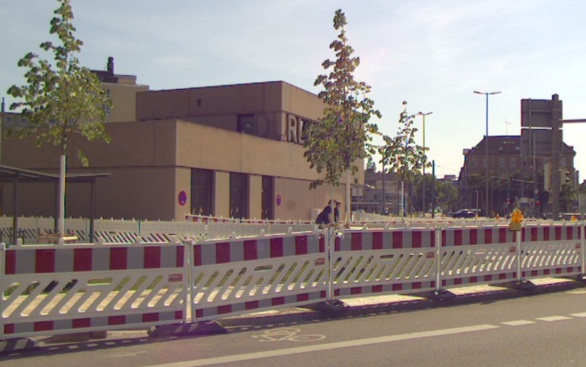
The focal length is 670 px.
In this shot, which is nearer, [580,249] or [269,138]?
[580,249]

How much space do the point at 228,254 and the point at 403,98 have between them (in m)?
21.5

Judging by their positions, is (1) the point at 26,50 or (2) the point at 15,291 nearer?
(2) the point at 15,291

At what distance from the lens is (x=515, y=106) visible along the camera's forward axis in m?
28.5

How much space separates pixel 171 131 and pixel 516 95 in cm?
1459

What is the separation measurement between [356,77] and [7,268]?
1010 centimetres

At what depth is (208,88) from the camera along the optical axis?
3530cm

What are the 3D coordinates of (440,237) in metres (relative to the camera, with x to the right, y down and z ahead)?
(2.37, 0.84, 10.69)

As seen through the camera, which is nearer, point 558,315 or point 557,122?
point 558,315

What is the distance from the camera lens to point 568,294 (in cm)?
1074

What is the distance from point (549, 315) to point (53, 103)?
9.63 m

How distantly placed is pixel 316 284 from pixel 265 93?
25.2m

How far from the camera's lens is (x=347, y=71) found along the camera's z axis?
52.9 ft

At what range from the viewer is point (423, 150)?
28.7 m

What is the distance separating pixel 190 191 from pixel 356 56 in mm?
12673

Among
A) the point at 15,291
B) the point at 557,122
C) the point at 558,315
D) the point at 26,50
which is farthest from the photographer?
the point at 557,122

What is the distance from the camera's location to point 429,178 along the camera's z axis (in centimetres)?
7798

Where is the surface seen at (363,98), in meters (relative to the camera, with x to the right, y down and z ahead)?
(1.65, -1.92, 15.76)

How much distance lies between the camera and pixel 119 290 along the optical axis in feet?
36.8

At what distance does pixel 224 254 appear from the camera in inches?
331

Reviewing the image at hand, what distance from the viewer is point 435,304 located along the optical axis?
985 cm

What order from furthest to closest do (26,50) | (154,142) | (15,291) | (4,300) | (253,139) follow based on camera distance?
1. (253,139)
2. (154,142)
3. (26,50)
4. (15,291)
5. (4,300)

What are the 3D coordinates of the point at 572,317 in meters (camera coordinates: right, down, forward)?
(3.60, 1.64, 8.56)
